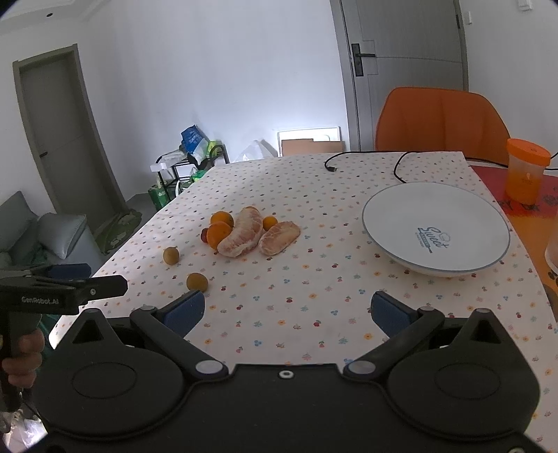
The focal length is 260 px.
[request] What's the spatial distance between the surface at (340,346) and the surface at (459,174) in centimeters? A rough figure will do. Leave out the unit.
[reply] 46
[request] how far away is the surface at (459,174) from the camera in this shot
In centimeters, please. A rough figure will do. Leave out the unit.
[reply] 46
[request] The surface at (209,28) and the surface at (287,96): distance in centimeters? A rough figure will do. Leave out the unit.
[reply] 85
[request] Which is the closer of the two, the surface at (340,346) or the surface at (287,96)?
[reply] surface at (340,346)
